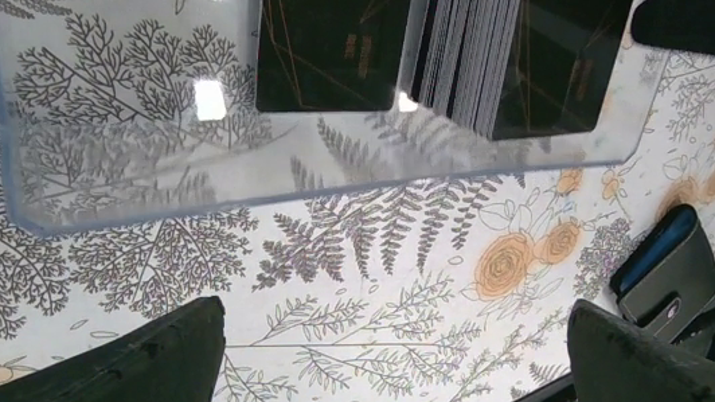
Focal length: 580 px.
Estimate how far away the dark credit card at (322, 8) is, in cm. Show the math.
Physical span ≈ 4.9 cm
Endpoints: (262, 4), (407, 14)
Span in pixels = √((407 − 262)² + (14 − 4)²) = 145 px
Depth = focal length × physical span ÷ span in pixels = 580 × 4.9 ÷ 145 = 19.6 cm
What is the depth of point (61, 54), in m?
0.161
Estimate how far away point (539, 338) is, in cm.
35.9
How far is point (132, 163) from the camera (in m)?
0.184
